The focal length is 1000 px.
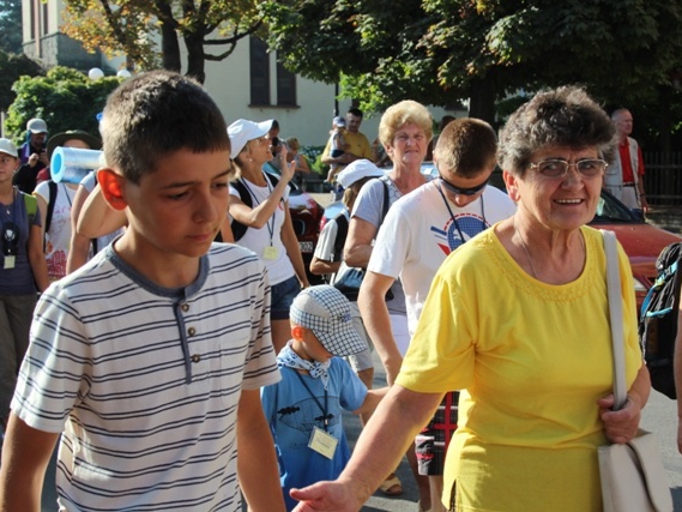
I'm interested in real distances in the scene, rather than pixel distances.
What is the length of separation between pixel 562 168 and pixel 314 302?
1557 mm

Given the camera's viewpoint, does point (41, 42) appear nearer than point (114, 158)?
No

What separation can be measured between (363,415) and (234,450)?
306 cm

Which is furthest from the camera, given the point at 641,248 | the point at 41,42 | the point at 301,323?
the point at 41,42

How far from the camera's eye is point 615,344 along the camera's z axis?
2732 millimetres

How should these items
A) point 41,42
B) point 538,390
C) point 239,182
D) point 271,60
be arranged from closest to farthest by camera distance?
1. point 538,390
2. point 239,182
3. point 271,60
4. point 41,42

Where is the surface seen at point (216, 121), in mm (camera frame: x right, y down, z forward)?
(-282, -303, 2276)

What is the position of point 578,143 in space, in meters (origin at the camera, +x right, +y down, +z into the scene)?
(0.66, -0.31, 2.79)

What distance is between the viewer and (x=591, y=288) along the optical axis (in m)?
2.81

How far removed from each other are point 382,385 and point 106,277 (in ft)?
21.1

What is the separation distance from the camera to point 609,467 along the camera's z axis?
264cm

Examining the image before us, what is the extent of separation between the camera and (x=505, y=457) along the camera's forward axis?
2726 mm

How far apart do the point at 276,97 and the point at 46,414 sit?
152 feet

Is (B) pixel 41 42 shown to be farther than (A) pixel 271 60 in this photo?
Yes

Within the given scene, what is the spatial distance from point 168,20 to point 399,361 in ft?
75.4

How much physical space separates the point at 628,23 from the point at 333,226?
12886 mm

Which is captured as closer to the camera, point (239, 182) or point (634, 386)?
point (634, 386)

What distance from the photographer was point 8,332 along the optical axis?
6.79m

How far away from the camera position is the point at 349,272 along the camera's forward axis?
6.05 m

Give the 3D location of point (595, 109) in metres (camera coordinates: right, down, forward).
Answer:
(0.73, -0.42, 2.86)

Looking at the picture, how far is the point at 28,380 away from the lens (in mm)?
2205

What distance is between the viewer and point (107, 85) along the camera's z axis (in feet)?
126

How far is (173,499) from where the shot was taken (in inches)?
89.4
